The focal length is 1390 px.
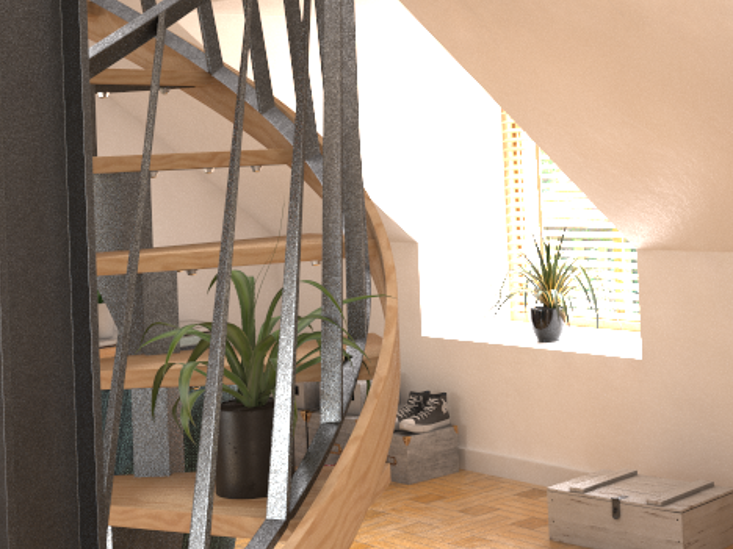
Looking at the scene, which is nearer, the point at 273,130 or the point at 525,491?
the point at 273,130

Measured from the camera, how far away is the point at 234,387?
13.4ft

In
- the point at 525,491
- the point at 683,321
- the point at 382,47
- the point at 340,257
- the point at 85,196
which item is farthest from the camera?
the point at 382,47

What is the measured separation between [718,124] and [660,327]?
4.36ft

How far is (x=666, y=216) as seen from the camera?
17.8 feet

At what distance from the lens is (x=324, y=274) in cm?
283

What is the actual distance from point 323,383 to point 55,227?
908 millimetres

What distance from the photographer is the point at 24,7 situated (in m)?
1.98

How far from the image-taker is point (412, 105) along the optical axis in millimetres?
6903

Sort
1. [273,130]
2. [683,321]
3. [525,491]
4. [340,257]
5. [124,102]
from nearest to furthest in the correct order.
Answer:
[340,257], [273,130], [683,321], [525,491], [124,102]

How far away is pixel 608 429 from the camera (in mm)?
6042

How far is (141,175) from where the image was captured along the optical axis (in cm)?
233

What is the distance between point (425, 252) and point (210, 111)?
4.13 ft

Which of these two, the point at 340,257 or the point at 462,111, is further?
the point at 462,111

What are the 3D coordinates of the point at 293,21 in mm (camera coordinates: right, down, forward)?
(-193, -661, 3626)

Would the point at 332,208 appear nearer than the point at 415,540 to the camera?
Yes

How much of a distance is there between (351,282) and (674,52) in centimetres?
186

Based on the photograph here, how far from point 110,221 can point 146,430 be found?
0.64 meters

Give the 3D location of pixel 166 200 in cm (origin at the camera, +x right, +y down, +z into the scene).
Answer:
(-105, -40, 754)

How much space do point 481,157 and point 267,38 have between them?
142 cm

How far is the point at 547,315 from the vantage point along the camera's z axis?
21.2 feet

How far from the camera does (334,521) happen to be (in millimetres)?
2648

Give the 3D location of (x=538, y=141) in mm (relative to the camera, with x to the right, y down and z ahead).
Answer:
(668, -516, 5395)
